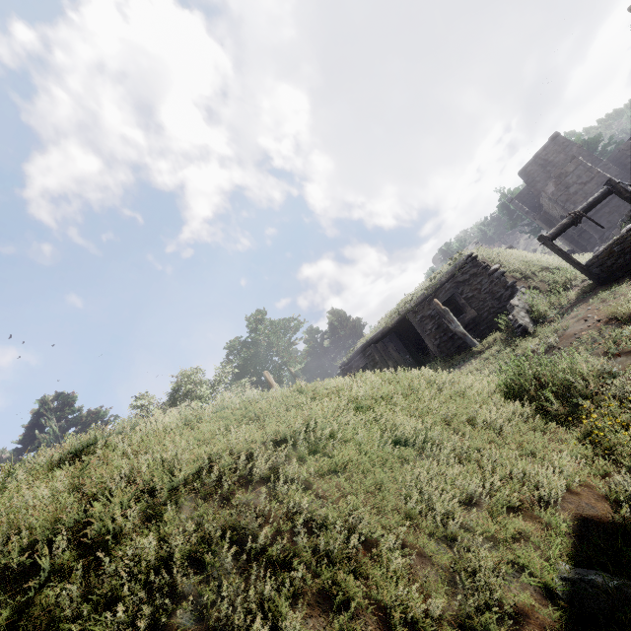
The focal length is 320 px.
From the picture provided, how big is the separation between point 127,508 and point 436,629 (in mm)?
2055

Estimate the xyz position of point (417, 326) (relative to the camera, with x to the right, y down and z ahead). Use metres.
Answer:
(4.35, 0.48, 13.45)

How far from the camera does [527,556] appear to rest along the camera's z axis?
221 cm

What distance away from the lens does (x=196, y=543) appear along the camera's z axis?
2.10m

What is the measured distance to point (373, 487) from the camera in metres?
2.70

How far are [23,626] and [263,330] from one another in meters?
32.4

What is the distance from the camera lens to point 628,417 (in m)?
3.27

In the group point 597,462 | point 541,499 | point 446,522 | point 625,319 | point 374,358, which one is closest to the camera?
point 446,522

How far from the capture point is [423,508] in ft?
8.27

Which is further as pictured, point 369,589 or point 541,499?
point 541,499

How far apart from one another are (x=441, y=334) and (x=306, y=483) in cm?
1140

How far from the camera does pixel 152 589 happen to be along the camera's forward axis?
183 centimetres

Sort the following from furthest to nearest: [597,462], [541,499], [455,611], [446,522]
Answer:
1. [597,462]
2. [541,499]
3. [446,522]
4. [455,611]

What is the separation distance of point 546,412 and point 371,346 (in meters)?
10.8

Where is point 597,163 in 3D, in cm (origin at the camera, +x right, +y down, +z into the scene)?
(2340, -1262, 2614)

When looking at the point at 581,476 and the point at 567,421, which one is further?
the point at 567,421

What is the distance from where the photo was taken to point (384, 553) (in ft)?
7.06

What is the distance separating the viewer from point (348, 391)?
4.23m

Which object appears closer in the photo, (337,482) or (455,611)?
(455,611)

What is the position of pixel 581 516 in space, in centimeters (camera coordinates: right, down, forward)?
(215, 162, 255)

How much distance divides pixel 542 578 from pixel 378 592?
112 centimetres

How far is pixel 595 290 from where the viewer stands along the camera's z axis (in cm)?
790

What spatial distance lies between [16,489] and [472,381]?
19.4 feet
